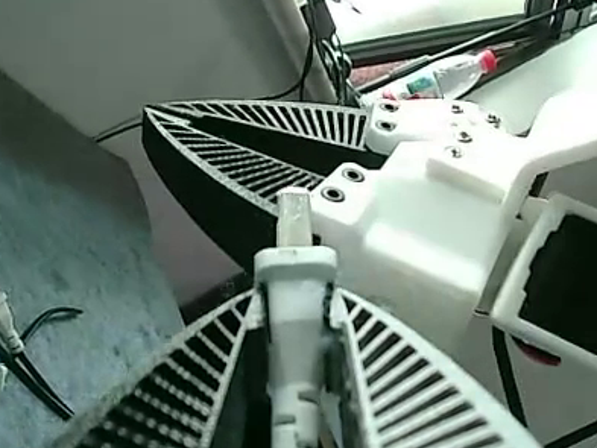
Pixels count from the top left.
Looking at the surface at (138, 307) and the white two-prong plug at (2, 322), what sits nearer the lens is the white two-prong plug at (2, 322).
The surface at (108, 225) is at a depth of 27.0 inches.
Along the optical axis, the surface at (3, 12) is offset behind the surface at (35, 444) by 6.1 inches.
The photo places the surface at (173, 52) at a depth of 27.9 inches.
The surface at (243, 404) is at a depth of 4.7 inches.
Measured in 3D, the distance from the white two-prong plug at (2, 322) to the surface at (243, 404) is 13.4 inches.
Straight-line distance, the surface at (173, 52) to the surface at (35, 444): 16.8 inches.
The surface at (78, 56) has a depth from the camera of 25.6 inches.
